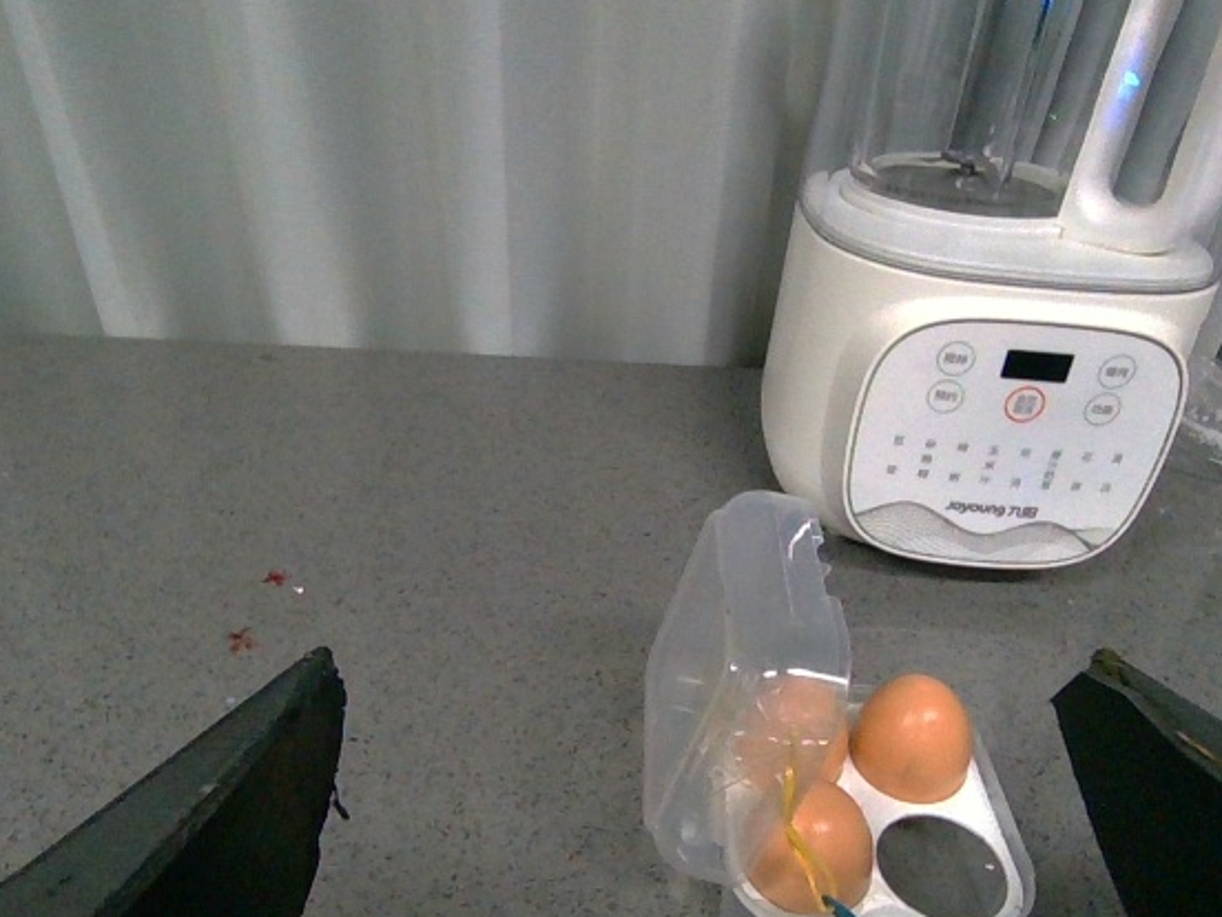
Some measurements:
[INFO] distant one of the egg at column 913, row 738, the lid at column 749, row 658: the egg
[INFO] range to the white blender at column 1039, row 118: 46.1 centimeters
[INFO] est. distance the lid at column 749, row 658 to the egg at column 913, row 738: 11.2 centimeters
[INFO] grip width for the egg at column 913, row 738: 4.2 centimeters
